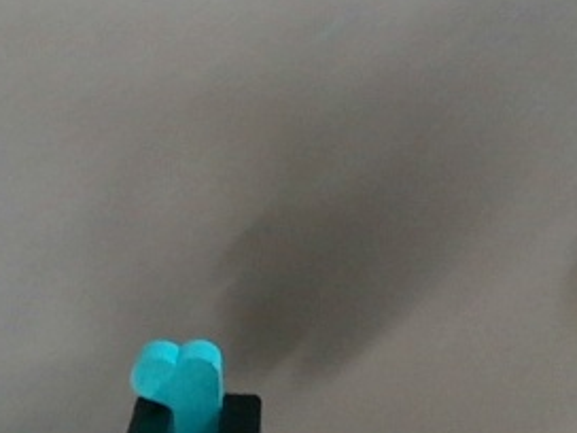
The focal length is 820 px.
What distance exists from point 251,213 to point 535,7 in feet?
0.23

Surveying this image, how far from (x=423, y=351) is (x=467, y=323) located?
0.01m

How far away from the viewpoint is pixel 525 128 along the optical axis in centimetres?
17.0

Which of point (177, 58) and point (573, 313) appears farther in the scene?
point (573, 313)

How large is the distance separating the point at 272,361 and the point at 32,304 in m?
0.05

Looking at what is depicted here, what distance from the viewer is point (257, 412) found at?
157mm

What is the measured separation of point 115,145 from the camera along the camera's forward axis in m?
0.17

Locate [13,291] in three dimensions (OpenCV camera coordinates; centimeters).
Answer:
(-5.8, 1.6, 17.4)

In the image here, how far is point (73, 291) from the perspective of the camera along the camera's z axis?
17.5 centimetres

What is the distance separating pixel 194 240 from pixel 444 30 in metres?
0.07

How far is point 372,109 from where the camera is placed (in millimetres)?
167

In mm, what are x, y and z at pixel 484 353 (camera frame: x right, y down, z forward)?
(42, 29, 185)

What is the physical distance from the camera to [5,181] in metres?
0.17

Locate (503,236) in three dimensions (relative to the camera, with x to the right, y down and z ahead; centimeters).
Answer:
(4.5, 0.4, 17.7)

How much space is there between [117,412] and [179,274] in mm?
35

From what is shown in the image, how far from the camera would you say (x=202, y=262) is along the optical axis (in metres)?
0.17

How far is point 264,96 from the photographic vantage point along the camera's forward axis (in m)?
0.16

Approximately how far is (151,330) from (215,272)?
1.9 cm

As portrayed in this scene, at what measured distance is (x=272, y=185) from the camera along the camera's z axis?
17.0 centimetres
